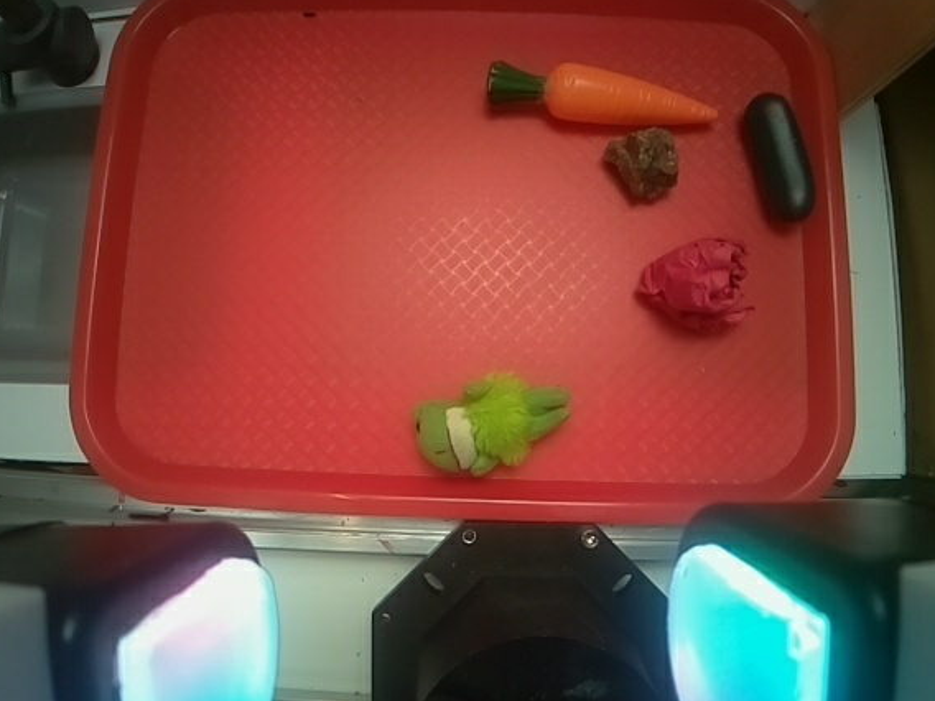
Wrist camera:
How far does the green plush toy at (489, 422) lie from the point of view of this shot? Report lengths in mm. ~255 mm
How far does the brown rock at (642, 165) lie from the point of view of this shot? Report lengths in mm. ~274 mm
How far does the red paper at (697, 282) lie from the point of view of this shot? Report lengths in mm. ~251 mm
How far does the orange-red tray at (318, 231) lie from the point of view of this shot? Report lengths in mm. ~301 mm
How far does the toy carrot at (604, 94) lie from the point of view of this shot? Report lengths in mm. ~285 mm
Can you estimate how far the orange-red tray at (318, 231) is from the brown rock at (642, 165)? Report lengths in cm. ~17.6 cm
